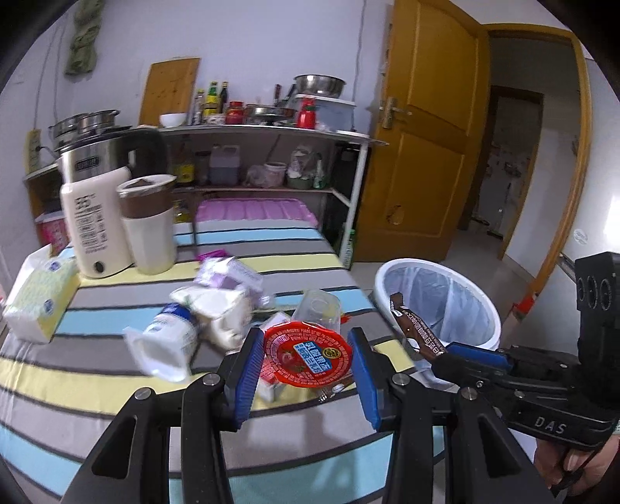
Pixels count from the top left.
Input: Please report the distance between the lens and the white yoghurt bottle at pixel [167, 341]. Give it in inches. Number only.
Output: 6.3
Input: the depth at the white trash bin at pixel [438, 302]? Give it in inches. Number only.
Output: 17.8
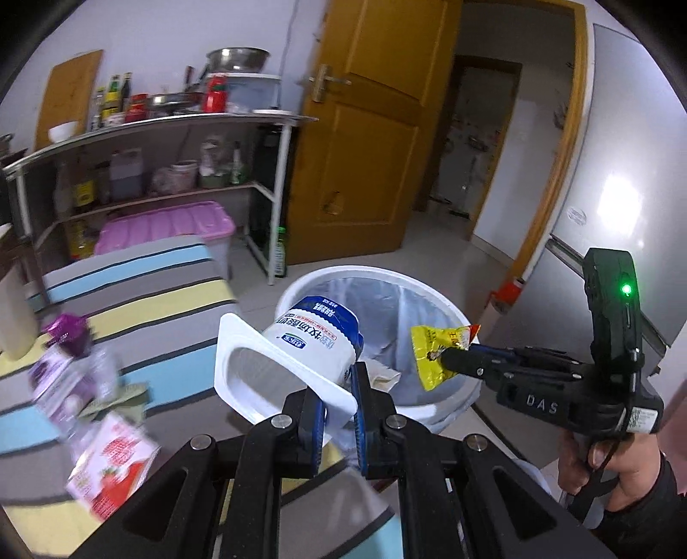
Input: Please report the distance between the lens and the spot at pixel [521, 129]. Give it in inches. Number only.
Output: 60.0
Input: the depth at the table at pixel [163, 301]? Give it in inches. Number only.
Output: 10.0
